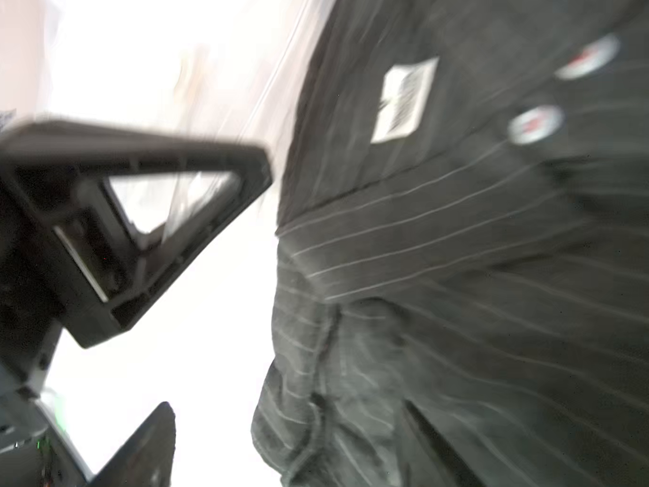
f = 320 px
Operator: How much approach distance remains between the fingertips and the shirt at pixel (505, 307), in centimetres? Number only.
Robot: 3.1
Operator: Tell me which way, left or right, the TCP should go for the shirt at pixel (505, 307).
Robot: right
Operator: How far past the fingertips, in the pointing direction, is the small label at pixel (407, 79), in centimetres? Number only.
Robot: 9.4
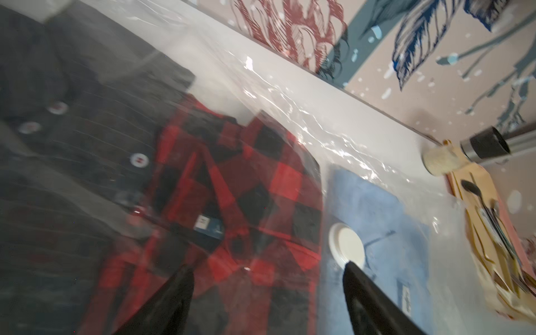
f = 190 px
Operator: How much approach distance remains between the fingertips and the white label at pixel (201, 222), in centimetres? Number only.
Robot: 7.0
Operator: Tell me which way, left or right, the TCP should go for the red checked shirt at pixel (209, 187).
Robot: left
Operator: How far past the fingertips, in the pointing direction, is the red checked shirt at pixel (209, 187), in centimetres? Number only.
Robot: 9.7
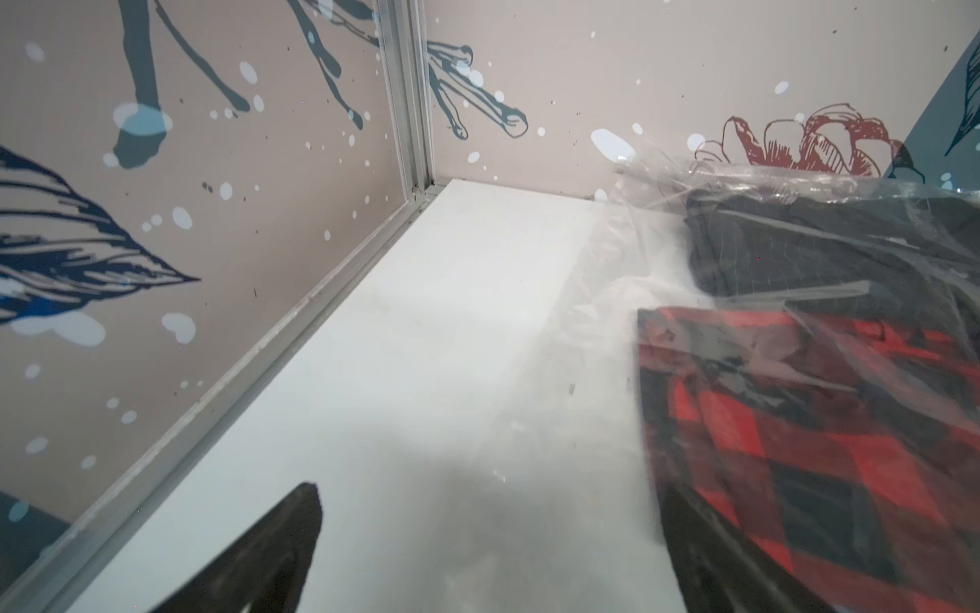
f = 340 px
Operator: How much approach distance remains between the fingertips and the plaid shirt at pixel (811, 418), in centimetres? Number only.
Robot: 8.4
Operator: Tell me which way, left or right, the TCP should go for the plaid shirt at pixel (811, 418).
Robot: right
